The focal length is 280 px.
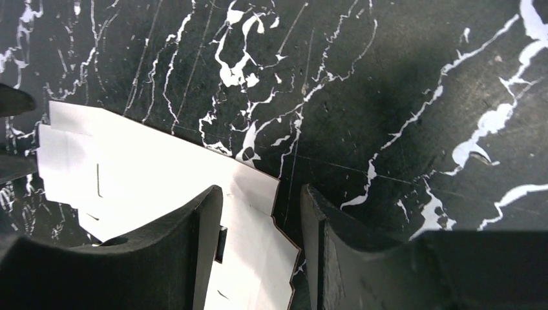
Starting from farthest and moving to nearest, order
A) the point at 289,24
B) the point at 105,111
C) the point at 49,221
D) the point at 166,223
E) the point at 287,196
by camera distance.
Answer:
1. the point at 49,221
2. the point at 105,111
3. the point at 287,196
4. the point at 289,24
5. the point at 166,223

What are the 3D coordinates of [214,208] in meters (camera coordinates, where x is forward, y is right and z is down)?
(0.128, -0.027, 0.023)

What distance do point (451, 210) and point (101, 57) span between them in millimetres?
234

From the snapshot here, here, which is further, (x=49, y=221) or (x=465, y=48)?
(x=49, y=221)

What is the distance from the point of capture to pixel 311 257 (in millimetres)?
108

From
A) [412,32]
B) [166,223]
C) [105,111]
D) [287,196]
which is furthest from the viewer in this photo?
[105,111]

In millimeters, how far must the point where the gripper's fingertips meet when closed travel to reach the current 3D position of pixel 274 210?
22

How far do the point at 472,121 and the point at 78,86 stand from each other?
0.846 ft

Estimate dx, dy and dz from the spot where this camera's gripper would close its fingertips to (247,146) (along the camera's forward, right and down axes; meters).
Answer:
(0.013, -0.008, -0.024)

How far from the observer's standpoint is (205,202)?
0.371 ft

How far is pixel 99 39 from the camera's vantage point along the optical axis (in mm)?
193

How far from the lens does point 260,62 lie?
145mm

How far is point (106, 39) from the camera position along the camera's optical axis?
190 millimetres

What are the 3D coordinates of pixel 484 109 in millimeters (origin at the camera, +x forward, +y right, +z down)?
(109, 83, -19)

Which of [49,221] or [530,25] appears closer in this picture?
[530,25]

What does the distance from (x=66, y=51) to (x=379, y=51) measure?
0.741 feet

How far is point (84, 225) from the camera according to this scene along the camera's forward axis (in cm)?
26.2

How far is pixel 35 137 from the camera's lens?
264 mm

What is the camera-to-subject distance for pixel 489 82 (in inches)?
4.20

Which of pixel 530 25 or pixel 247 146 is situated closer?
pixel 530 25

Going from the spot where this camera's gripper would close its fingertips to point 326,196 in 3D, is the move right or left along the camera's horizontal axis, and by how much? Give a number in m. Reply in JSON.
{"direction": "right", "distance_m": 0.035}

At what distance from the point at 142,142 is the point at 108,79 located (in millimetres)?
52

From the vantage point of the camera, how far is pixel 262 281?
0.594 ft

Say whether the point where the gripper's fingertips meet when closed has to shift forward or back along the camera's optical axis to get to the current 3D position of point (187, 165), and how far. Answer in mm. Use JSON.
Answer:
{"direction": "forward", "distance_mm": 36}

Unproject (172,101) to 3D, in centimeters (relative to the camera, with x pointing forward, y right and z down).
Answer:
(17.8, -6.5, -3.6)

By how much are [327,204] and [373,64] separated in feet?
0.211

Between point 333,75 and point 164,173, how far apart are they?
0.436 feet
